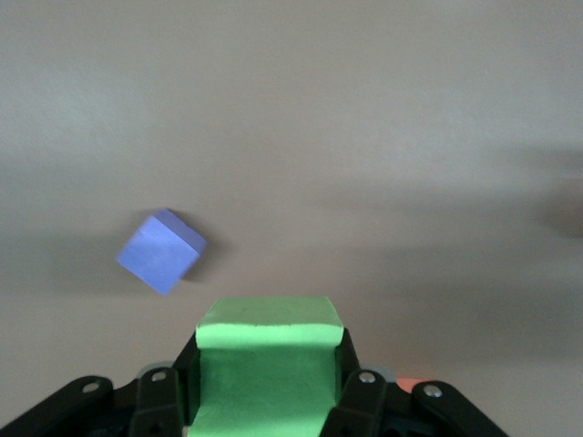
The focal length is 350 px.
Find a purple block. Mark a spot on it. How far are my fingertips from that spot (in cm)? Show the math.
Where the fingertips would meet: at (272, 355), depth ≈ 16.4 cm
Purple block: at (161, 252), depth ≈ 34.9 cm
Ahead = object depth - fingertip depth = 34.9 - 16.4 = 18.5 cm
Right of the fingertips ≈ -12.1 cm
Down from the fingertips ≈ -3.2 cm
Straight-line distance = sqrt(ahead^2 + right^2 + down^2) = sqrt(18.5^2 + (-12.1)^2 + (-3.2)^2) = 22.3 cm
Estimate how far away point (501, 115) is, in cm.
43.0
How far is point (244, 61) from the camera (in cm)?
38.0
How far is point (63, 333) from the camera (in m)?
0.410
